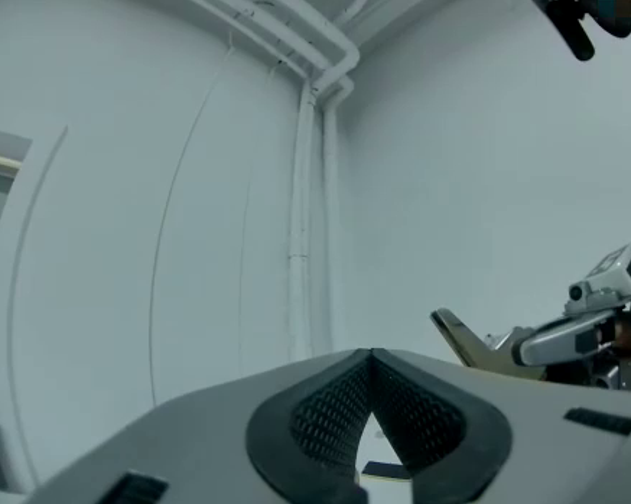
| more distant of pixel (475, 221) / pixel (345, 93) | Pixel (345, 93) |
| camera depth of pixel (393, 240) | 42.1 in |
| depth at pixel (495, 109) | 30.1 in |
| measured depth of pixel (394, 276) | 40.2 in |
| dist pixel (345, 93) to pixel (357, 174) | 24.5 in |
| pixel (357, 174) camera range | 53.8 in |
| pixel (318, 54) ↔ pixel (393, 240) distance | 49.2 in |
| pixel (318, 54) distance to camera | 43.2 in |
